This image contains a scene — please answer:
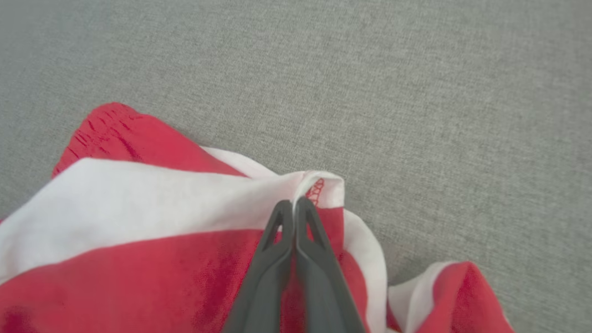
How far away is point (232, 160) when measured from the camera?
0.458ft

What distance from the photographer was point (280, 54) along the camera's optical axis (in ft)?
0.535

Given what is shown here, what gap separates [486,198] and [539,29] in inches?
4.03

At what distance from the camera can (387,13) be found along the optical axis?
0.164 m

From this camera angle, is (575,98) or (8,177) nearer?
(575,98)

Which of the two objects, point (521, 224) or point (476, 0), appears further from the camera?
point (476, 0)

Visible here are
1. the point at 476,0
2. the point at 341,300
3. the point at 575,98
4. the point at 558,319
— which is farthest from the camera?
the point at 476,0

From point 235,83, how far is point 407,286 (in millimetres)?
135

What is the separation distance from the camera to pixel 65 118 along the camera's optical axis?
175 millimetres

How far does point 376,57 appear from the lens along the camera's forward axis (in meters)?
0.154

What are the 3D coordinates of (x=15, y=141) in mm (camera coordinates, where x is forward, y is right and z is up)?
(179, -195, 18)

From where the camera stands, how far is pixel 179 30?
18.3 cm

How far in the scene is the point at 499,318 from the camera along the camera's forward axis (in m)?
0.088

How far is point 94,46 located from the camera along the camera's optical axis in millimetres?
194

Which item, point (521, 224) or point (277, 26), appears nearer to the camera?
point (521, 224)

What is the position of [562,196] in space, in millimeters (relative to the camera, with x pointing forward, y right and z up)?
(118, 115, -13)

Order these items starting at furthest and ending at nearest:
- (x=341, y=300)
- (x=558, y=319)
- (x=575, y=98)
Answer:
(x=575, y=98) > (x=558, y=319) > (x=341, y=300)

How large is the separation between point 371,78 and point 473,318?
116 millimetres

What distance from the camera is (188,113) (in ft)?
0.522

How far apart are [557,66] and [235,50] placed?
17.3 cm

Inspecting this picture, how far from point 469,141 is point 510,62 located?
5.1cm

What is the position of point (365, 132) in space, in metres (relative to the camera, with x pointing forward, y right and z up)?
(0.139, 0.034, 0.017)

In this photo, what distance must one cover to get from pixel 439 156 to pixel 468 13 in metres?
0.091
